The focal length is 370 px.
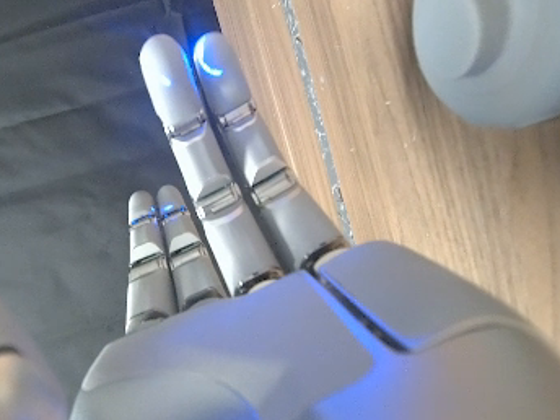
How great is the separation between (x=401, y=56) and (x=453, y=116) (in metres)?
0.037

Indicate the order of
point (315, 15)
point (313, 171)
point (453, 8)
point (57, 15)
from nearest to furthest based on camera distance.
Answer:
point (453, 8)
point (315, 15)
point (313, 171)
point (57, 15)

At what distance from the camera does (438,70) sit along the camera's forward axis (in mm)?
125

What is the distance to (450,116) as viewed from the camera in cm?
16.9

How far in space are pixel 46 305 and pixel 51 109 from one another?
0.844 feet

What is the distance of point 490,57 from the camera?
11.5 centimetres

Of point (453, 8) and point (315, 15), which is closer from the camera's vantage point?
point (453, 8)

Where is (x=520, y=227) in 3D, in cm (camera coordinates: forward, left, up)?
(15.6, -8.2, -0.6)

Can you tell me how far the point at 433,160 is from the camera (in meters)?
0.187

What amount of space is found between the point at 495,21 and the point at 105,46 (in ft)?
1.616

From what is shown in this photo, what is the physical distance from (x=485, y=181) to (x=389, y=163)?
0.063 meters

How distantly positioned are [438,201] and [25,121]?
50.1cm

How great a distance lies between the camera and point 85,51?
1.508 feet

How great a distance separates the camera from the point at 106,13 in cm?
46.5

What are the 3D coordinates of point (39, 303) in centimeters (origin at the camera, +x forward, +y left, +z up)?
(45.7, 34.4, -12.5)

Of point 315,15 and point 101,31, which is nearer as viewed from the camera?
point 315,15

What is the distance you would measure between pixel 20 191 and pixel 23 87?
0.437ft

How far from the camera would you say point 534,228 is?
15.0cm

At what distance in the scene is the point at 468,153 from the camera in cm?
16.6

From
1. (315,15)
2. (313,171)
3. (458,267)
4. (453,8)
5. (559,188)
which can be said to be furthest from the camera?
(313,171)

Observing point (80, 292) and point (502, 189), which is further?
point (80, 292)

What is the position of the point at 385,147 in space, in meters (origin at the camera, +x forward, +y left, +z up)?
(0.220, -0.054, 0.031)

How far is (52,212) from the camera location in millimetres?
456
